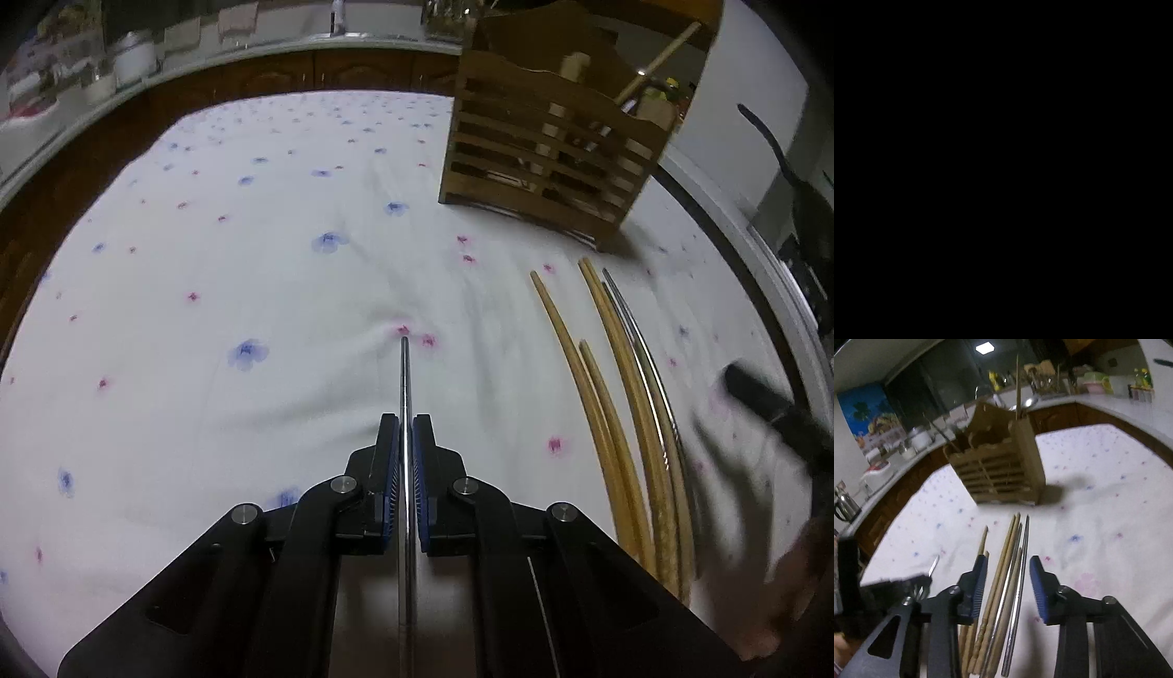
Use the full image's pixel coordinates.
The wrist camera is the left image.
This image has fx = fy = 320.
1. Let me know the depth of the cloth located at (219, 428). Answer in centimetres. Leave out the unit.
11.4
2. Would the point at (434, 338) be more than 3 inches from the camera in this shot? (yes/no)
Yes.
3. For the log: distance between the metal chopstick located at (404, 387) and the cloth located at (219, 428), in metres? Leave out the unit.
0.080
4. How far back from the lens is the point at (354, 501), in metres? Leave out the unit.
0.075
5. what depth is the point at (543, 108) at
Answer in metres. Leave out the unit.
0.140
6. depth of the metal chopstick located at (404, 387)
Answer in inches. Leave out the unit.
5.2
